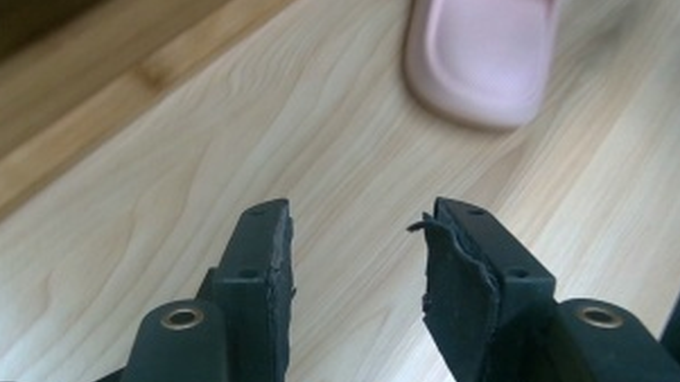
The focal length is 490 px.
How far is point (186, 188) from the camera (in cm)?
25.9
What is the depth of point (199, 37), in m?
0.296
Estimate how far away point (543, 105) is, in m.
0.324
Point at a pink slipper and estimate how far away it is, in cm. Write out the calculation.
Location: (482, 32)
Endpoints: (410, 36), (551, 58)
Apparent size = √((551 − 410)² + (58 − 36)²) = 143 px
Physical size ≈ 8.9 cm
Depth = focal length × physical size ÷ apparent size = 490 × 8.9 ÷ 143 = 30.5 cm
